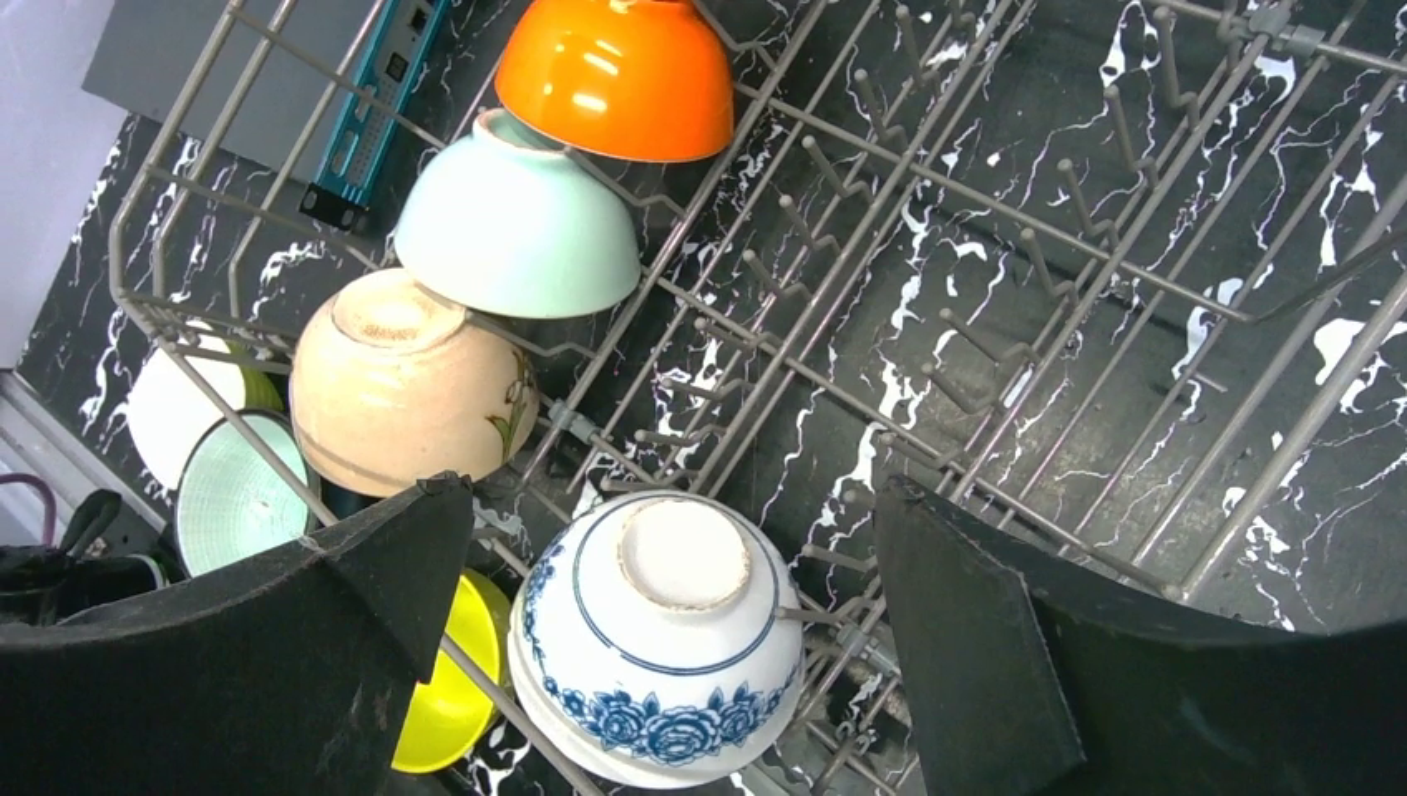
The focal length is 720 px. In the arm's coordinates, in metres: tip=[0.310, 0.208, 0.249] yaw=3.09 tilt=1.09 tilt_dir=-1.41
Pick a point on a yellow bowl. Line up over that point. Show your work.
Yellow bowl: at (452, 712)
Spot straight below the gripper: (859, 516)
Error right in the picture ~ -0.238 m
Error up in the picture ~ -0.109 m
Picture right, in the arm's axes = (cos(yaw), sin(yaw)) = (cos(3.09), sin(3.09)) = (-0.999, 0.052)
Picture up, in the arm's axes = (-sin(yaw), cos(yaw)) = (-0.052, -0.999)
Move = error right * picture right + error up * picture up = -0.238 * (-0.999, 0.052) + (-0.109) * (-0.052, -0.999) = (0.243, 0.097) m
Target = tip + move = (0.310, 0.208) + (0.243, 0.097) = (0.553, 0.305) m
Length of the move = sqrt(0.243**2 + 0.097**2) = 0.262 m
Lined up to begin with (within 0.02 m)? 0.262 >= 0.02, so no
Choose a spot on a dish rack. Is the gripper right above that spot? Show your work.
Dish rack: at (871, 153)
Spot straight below the gripper: (859, 516)
Error right in the picture ~ 0.022 m
Error up in the picture ~ 0.171 m
Picture right, in the arm's axes = (cos(yaw), sin(yaw)) = (cos(3.09), sin(3.09)) = (-0.999, 0.052)
Picture up, in the arm's axes = (-sin(yaw), cos(yaw)) = (-0.052, -0.999)
Move = error right * picture right + error up * picture up = 0.022 * (-0.999, 0.052) + 0.171 * (-0.052, -0.999) = (-0.031, -0.170) m
Target = tip + move = (0.310, 0.208) + (-0.031, -0.170) = (0.279, 0.038) m
Length of the move = sqrt((-0.031)**2 + (-0.170)**2) = 0.173 m
Lined up (within 0.02 m)? 0.173 >= 0.02, so no
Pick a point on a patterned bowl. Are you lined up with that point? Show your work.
Patterned bowl: at (657, 659)
Spot straight below the gripper: (859, 516)
Error right in the picture ~ -0.043 m
Error up in the picture ~ -0.049 m
Picture right, in the arm's axes = (cos(yaw), sin(yaw)) = (cos(3.09), sin(3.09)) = (-0.999, 0.052)
Picture up, in the arm's axes = (-sin(yaw), cos(yaw)) = (-0.052, -0.999)
Move = error right * picture right + error up * picture up = -0.043 * (-0.999, 0.052) + (-0.049) * (-0.052, -0.999) = (0.046, 0.047) m
Target = tip + move = (0.310, 0.208) + (0.046, 0.047) = (0.356, 0.255) m
Length of the move = sqrt(0.046**2 + 0.047**2) = 0.066 m
Lined up (within 0.02 m)? 0.066 >= 0.02, so no
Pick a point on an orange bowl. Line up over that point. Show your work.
Orange bowl: at (613, 78)
Spot straight below the gripper: (859, 516)
Error right in the picture ~ -0.075 m
Error up in the picture ~ 0.184 m
Picture right, in the arm's axes = (cos(yaw), sin(yaw)) = (cos(3.09), sin(3.09)) = (-0.999, 0.052)
Picture up, in the arm's axes = (-sin(yaw), cos(yaw)) = (-0.052, -0.999)
Move = error right * picture right + error up * picture up = -0.075 * (-0.999, 0.052) + 0.184 * (-0.052, -0.999) = (0.065, -0.188) m
Target = tip + move = (0.310, 0.208) + (0.065, -0.188) = (0.375, 0.020) m
Length of the move = sqrt(0.065**2 + (-0.188)**2) = 0.199 m
Lined up to begin with (within 0.02 m)? 0.199 >= 0.02, so no
